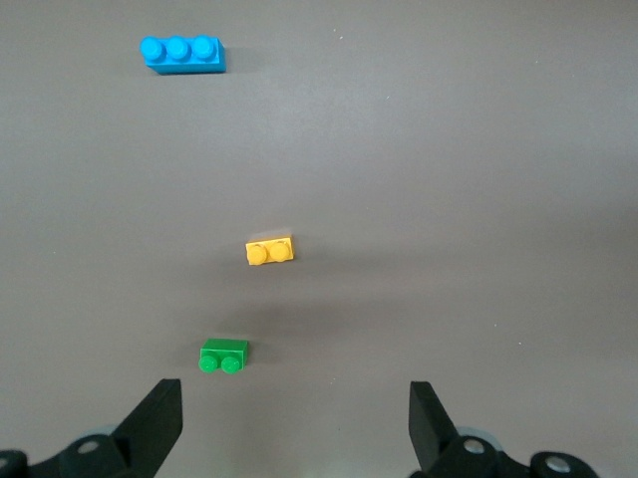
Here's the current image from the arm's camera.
The fingertips would draw level with the green brick after a forward move of 15.2 inches.
The yellow block lies ahead of the gripper tips, along the gripper axis, by 14.5 inches.
To line the gripper up with the yellow block in its own frame, it must move 0.9 inches up.
The left-right offset of the green brick with respect to the end effector is 5.1 inches to the left.
Relative to the end effector, the yellow block falls on the left.
